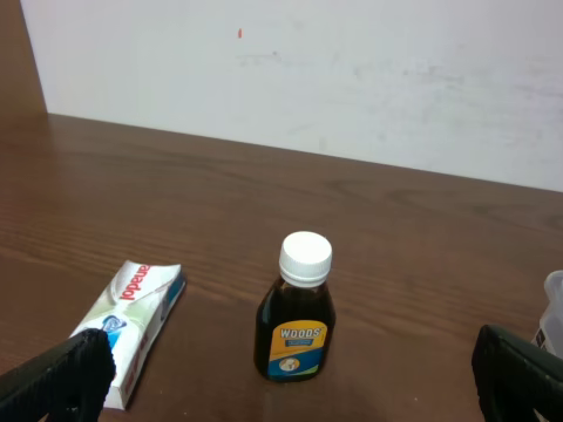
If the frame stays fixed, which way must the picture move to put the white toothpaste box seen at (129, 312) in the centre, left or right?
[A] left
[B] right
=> B
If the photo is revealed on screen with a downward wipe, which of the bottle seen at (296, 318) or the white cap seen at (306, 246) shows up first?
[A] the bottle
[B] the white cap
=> B
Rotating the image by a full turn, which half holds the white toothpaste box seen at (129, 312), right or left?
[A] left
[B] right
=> A
